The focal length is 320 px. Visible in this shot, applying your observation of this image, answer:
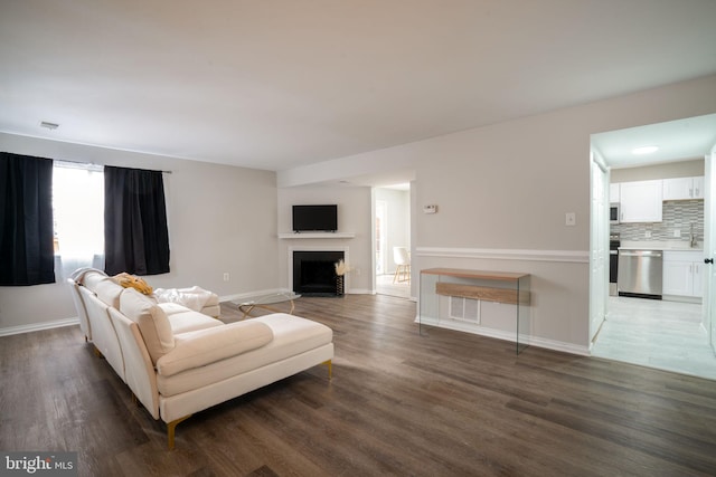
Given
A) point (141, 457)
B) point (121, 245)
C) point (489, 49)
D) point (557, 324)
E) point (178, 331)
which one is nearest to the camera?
point (141, 457)

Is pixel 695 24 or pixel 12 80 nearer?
pixel 695 24

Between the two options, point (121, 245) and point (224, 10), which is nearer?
point (224, 10)

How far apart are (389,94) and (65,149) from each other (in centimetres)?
447

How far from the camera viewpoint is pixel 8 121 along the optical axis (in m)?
3.54

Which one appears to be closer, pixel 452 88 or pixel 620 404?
pixel 620 404

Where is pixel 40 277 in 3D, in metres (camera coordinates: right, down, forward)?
(-4.07, 0.50, 4.14)

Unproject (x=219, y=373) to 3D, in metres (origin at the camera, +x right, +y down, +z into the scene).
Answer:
(-0.88, 0.86, 2.06)

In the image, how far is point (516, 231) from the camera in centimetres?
359

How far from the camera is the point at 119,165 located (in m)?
4.79

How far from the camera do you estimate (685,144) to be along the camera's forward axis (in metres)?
3.53

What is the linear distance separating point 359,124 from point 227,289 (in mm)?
3945

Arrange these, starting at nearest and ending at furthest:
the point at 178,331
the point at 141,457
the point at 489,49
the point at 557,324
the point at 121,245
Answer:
the point at 141,457, the point at 489,49, the point at 178,331, the point at 557,324, the point at 121,245

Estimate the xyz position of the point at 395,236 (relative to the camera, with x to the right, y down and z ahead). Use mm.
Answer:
(1061, -63, 9148)

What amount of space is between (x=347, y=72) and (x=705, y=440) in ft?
10.9

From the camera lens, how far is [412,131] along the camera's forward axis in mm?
3994

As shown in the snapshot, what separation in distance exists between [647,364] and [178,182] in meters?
6.42

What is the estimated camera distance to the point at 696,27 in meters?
1.95

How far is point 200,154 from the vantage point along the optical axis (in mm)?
5117

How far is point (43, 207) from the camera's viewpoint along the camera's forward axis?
4.17 meters

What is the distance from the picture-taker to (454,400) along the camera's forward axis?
7.72 feet

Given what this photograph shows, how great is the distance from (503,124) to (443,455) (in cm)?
331

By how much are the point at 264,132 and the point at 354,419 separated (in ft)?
10.9
